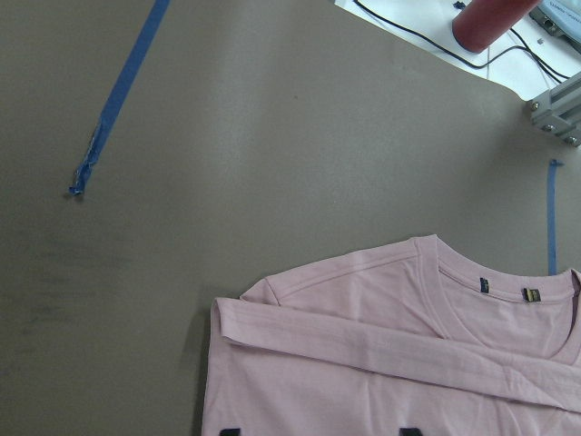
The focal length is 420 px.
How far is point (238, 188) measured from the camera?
0.305 metres

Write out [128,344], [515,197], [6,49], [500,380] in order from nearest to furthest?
[128,344]
[6,49]
[500,380]
[515,197]

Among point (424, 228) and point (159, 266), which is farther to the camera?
point (424, 228)

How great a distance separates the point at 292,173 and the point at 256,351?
134mm

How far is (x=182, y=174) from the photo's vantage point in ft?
0.959

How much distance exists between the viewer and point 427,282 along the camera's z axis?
13.33 inches

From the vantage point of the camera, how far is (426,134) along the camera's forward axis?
0.388m

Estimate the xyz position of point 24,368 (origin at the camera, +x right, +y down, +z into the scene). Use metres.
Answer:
(-0.144, 0.080, 0.227)

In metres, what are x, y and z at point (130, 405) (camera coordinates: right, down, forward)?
(-0.091, 0.105, 0.240)

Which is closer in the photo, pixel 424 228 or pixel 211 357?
pixel 211 357

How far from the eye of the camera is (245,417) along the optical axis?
26.0 centimetres

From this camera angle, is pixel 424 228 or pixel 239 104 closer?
pixel 239 104

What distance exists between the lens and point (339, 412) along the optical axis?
11.06 inches

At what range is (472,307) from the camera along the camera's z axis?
347 mm

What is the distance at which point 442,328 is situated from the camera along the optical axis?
1.085 feet

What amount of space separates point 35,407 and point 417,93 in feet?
1.250

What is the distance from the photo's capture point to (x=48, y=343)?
235mm

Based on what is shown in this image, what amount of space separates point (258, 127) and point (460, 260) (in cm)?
20.1

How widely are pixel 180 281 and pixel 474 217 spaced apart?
262mm

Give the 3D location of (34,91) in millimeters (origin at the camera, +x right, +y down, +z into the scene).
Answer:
(-167, -84, 273)

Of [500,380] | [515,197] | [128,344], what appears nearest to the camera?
[128,344]

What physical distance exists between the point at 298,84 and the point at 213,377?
236mm

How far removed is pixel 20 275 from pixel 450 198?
12.97 inches
